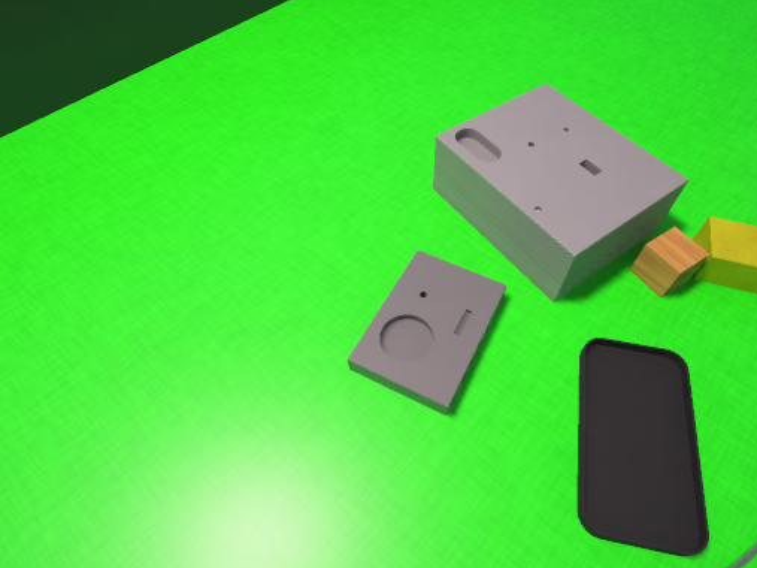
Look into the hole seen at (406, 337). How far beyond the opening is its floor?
roughly 8 mm
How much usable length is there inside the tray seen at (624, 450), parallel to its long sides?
roughly 153 mm
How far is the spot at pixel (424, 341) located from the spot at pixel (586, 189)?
roughly 198 mm
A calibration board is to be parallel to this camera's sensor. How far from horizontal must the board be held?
roughly 35 degrees
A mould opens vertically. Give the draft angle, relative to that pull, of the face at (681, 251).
roughly 90 degrees
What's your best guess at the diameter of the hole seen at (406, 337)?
roughly 45 mm
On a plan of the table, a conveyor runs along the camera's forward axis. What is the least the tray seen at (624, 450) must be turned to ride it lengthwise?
roughly 18 degrees
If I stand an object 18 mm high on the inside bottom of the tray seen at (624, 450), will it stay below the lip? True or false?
false
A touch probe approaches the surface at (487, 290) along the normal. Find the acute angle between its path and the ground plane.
roughly 90 degrees
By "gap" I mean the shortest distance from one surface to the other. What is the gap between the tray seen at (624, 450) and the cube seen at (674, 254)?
roughly 61 mm
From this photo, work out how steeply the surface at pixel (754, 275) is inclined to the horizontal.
roughly 90 degrees
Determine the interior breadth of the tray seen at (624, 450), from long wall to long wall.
roughly 82 mm
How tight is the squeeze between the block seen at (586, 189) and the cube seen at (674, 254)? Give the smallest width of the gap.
roughly 17 mm
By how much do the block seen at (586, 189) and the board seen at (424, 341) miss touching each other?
roughly 33 mm
